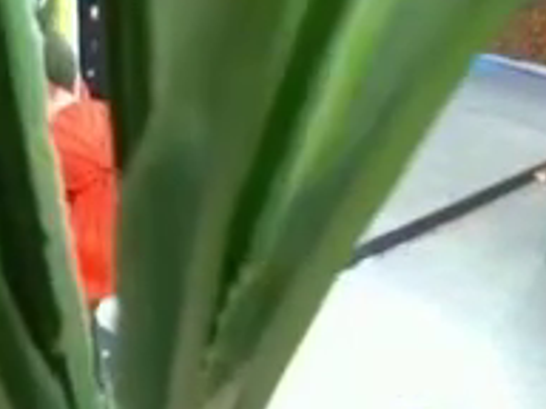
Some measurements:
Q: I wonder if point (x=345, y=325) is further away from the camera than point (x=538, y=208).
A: no
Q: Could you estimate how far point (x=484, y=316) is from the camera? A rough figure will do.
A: approximately 8 feet
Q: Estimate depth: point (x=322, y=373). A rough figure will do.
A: approximately 7 feet
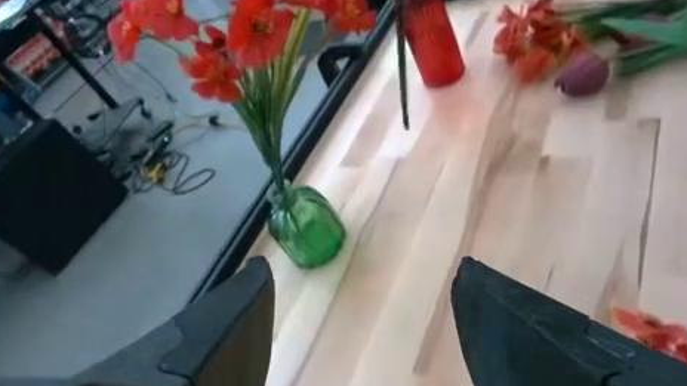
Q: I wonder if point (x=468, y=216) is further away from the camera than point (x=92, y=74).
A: no
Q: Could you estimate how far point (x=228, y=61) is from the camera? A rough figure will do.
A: approximately 1 foot
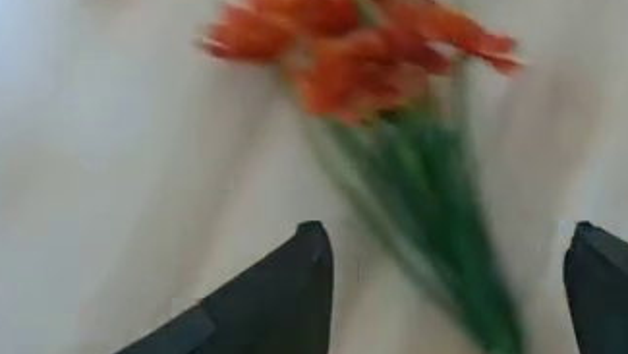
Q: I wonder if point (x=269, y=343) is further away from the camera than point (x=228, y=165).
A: no
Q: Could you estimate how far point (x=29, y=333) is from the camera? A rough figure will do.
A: approximately 1 foot
